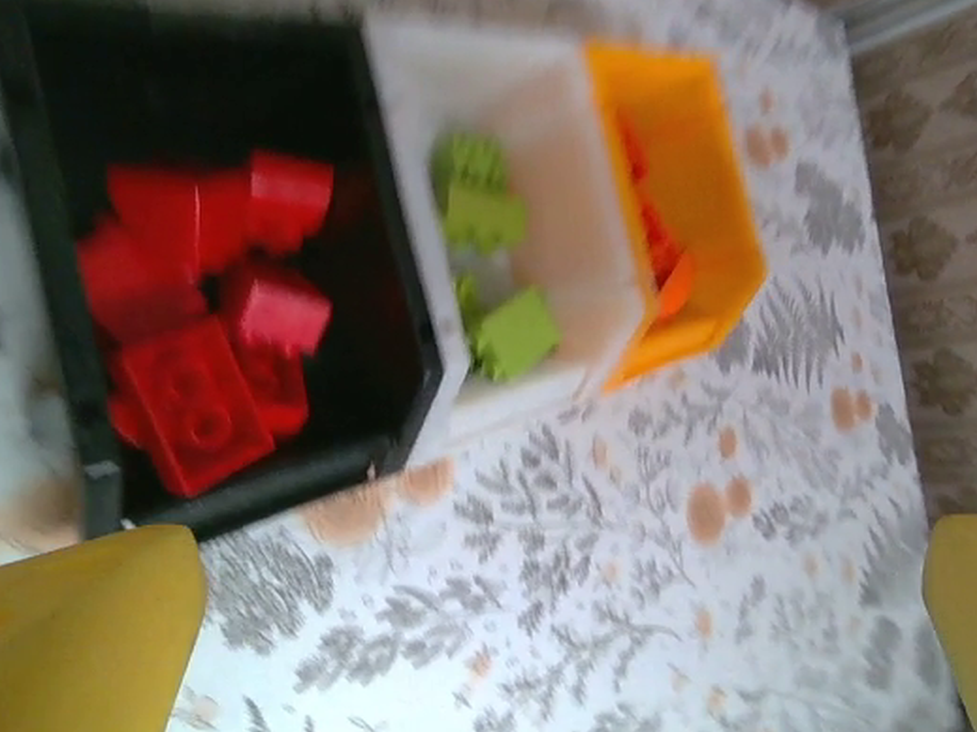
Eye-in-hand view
Looking at this frame, how far are the fingertips from the joined bins at (x=554, y=153)?
A) 14.6cm
B) 28.1cm
B)
